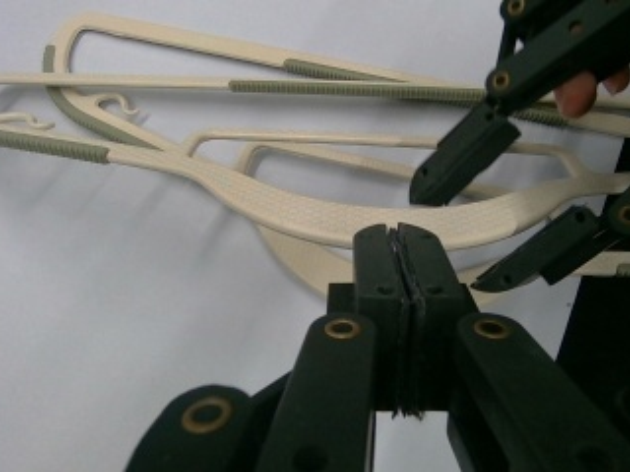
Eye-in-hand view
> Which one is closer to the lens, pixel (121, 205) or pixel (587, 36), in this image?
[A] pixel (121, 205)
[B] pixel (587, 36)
[B] pixel (587, 36)
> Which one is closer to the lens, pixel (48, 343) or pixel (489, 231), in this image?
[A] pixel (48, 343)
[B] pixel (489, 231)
[B] pixel (489, 231)
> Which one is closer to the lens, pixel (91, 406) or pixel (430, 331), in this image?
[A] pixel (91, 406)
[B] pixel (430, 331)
[B] pixel (430, 331)
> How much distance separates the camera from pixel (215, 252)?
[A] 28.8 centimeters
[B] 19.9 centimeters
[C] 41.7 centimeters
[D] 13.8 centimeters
[B] 19.9 centimeters
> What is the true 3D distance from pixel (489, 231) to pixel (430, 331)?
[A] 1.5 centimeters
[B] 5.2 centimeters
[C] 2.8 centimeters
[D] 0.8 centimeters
[B] 5.2 centimeters
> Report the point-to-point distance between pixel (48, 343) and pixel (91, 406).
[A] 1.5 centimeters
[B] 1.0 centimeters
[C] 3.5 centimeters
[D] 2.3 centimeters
[C] 3.5 centimeters
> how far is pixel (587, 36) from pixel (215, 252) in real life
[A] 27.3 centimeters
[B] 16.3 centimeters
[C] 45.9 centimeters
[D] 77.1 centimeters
[B] 16.3 centimeters
